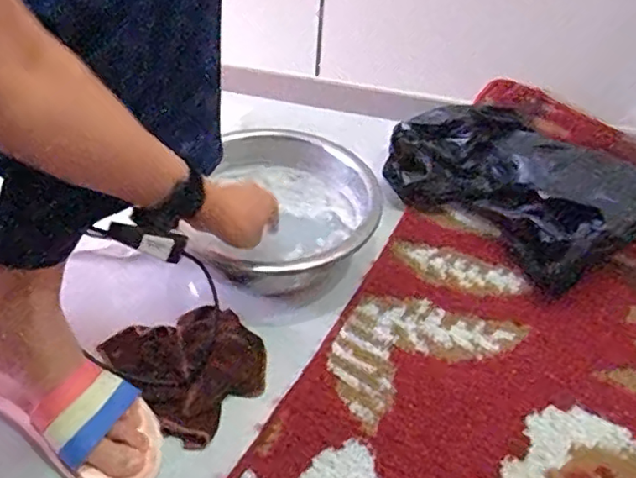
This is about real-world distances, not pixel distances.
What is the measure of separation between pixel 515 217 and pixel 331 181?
0.25 m

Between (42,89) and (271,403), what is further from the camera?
(271,403)

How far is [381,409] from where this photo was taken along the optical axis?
25.26 inches

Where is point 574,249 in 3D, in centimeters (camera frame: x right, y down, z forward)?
(31.8, 1.0, 76.3)

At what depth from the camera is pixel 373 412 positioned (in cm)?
63.9

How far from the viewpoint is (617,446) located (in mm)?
637

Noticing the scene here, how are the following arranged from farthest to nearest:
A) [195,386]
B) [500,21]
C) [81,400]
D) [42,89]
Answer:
[500,21] → [195,386] → [81,400] → [42,89]

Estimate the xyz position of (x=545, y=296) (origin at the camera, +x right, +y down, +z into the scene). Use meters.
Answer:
(0.287, 0.071, 0.781)

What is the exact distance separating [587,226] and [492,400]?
24.8 cm

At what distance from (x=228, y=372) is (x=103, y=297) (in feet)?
0.73

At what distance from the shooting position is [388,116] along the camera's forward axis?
1.03 meters

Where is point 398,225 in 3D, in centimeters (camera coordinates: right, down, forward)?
(11.7, -2.2, 88.1)

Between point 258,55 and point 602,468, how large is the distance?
2.726ft

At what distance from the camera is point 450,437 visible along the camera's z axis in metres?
0.62

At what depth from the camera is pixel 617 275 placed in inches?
32.19

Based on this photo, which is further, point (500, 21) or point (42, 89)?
point (500, 21)

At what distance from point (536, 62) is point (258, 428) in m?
0.89

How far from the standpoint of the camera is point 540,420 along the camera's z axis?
647 mm

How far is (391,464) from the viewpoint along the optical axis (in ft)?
1.98

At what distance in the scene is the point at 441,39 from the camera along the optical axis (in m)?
1.29

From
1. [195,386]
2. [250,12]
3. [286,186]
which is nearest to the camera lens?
[195,386]

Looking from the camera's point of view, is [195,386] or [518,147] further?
[518,147]

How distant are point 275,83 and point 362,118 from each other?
7.35 inches
